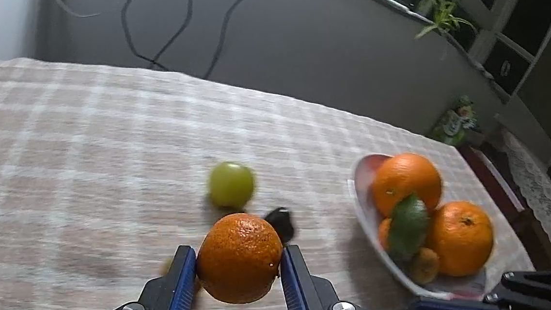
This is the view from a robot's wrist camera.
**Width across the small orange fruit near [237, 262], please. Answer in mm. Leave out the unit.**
33

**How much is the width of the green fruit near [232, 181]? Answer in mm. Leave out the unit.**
31

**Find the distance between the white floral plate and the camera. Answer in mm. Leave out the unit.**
199

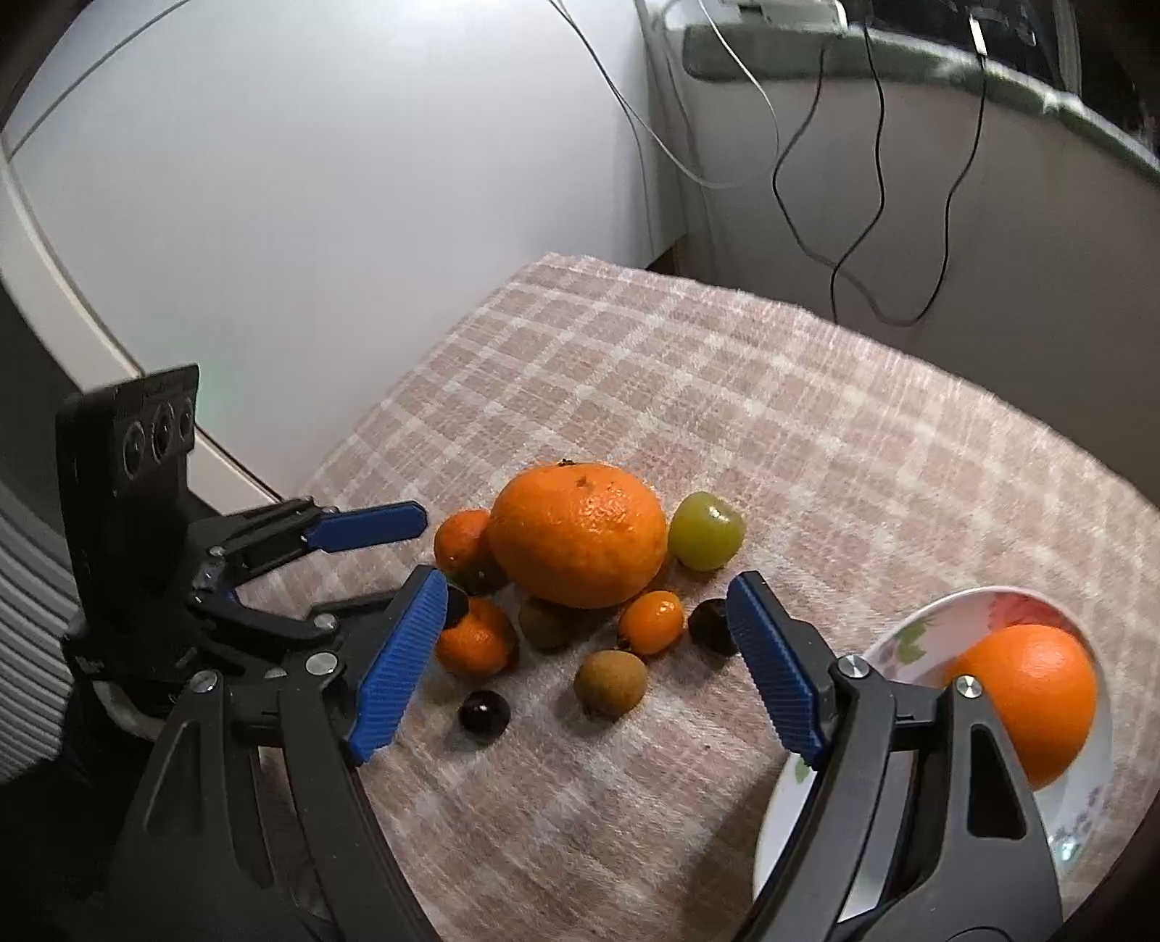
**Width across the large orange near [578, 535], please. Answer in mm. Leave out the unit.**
71

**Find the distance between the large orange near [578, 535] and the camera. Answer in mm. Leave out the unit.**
156

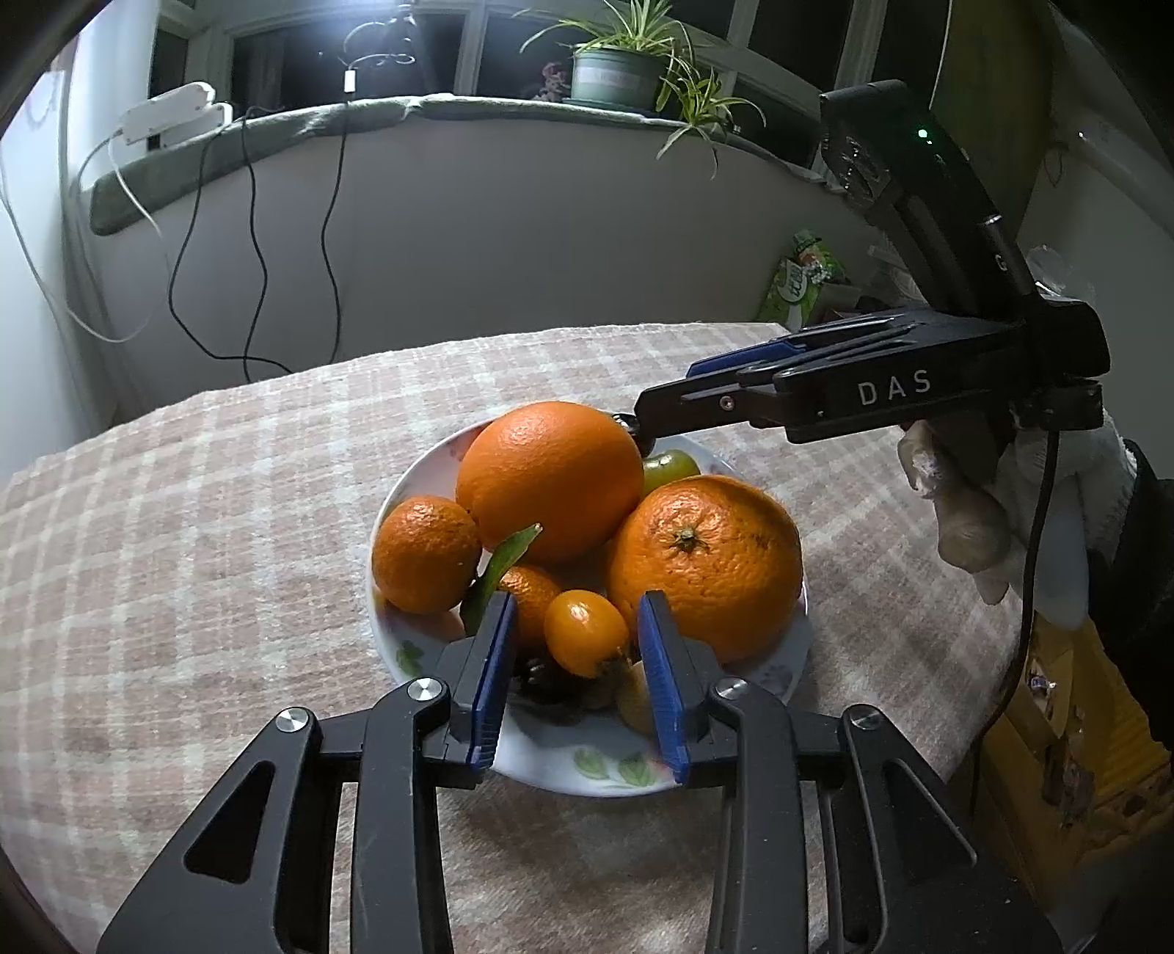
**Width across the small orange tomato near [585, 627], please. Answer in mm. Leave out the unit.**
23

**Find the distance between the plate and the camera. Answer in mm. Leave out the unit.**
123

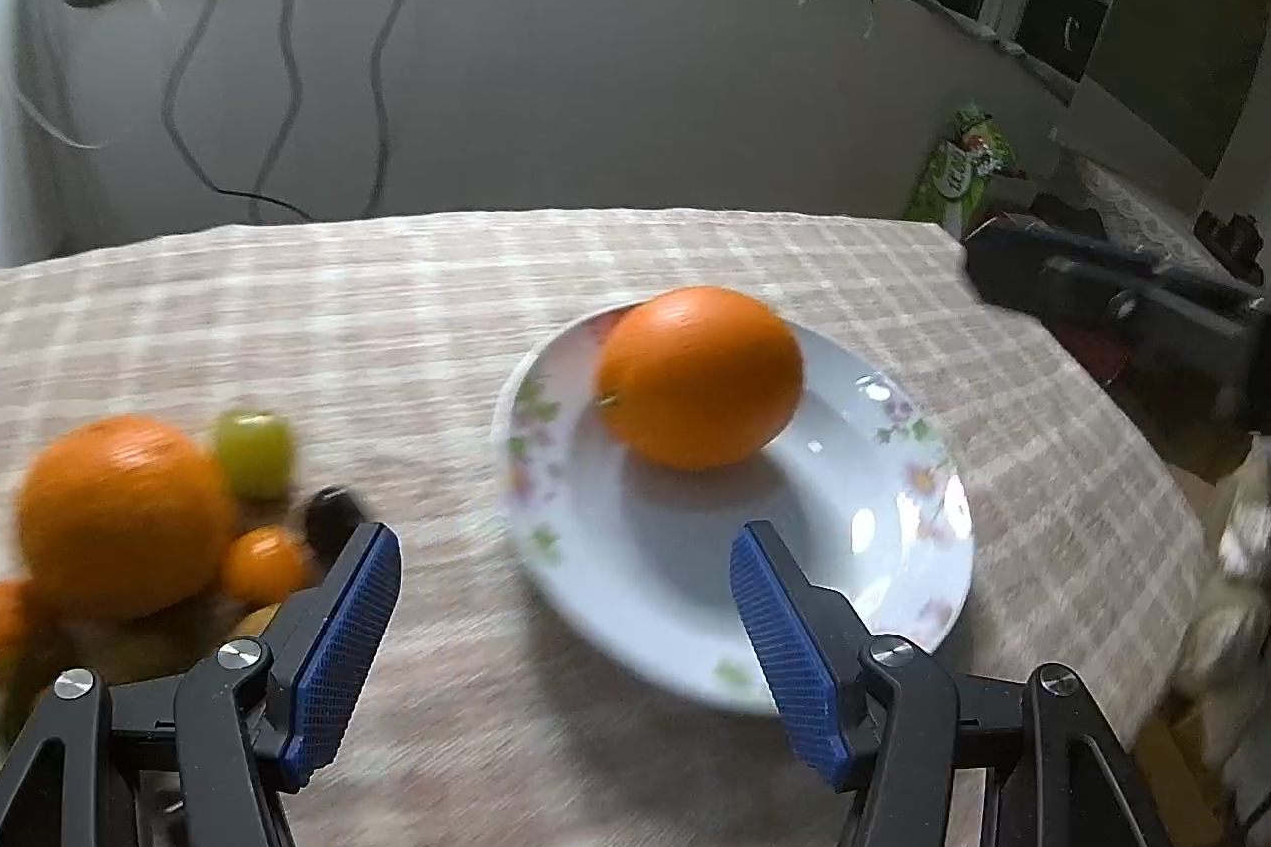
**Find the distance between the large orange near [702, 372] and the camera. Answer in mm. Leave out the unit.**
192

